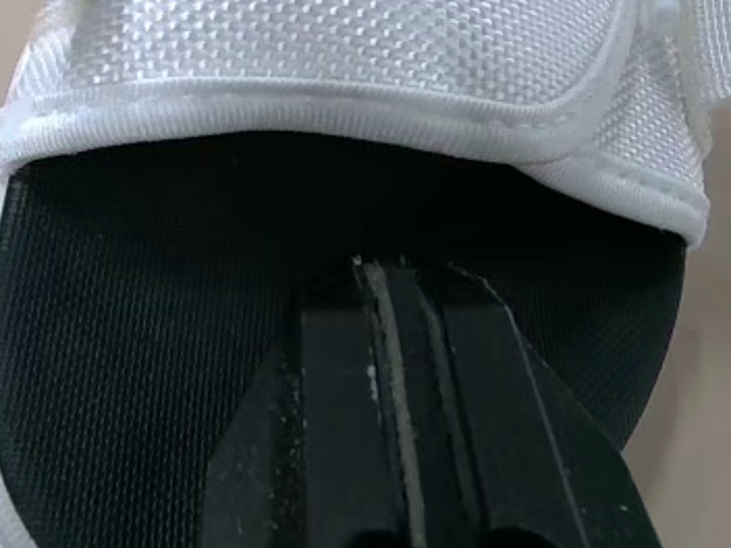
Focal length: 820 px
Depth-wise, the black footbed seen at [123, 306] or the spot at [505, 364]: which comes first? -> the spot at [505, 364]
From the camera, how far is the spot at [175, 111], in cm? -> 7.9 centimetres
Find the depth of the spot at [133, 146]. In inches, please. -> 3.6 inches
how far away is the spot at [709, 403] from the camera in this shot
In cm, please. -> 14.1 centimetres
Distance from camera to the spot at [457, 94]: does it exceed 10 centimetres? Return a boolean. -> false
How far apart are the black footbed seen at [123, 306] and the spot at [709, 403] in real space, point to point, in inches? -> 3.9 inches
